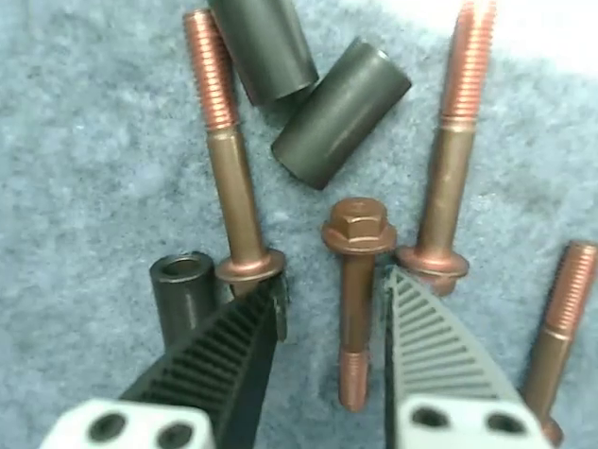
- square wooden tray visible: No
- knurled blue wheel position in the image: Not in this picture
